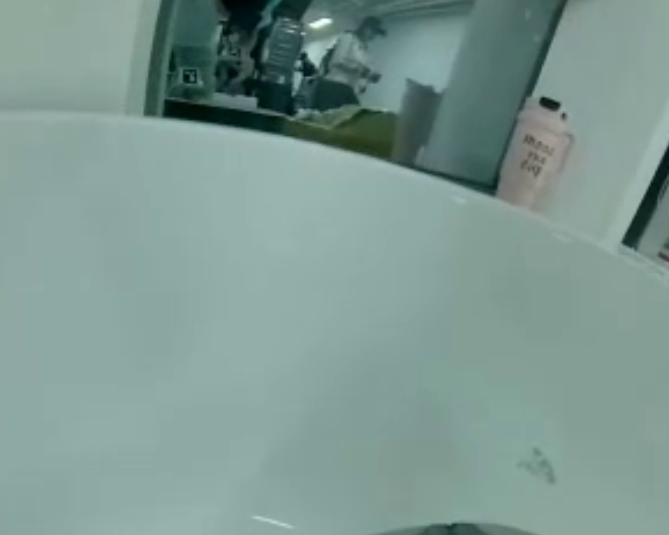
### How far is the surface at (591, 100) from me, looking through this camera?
65.1 centimetres

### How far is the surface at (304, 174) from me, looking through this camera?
31.2 centimetres

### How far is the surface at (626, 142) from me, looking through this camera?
58.4 centimetres

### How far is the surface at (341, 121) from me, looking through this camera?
250.8 centimetres

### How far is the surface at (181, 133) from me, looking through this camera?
28.2 centimetres

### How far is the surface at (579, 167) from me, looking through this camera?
67.9 centimetres

